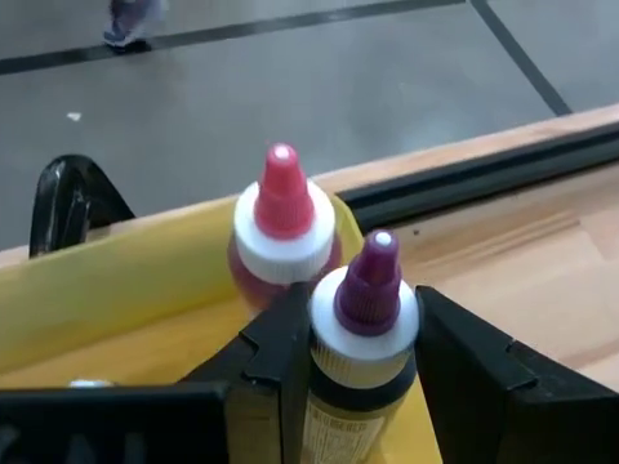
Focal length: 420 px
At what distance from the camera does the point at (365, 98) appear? Roughly 1.45 m
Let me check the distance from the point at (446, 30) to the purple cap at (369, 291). Roughly 1.85 m
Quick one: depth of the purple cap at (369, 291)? Roughly 0.08 m
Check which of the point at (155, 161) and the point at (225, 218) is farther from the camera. The point at (155, 161)
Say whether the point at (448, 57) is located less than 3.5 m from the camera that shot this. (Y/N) Y
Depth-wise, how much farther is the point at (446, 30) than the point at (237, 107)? Roughly 0.23 m
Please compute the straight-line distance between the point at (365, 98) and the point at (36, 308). Roughly 1.41 m
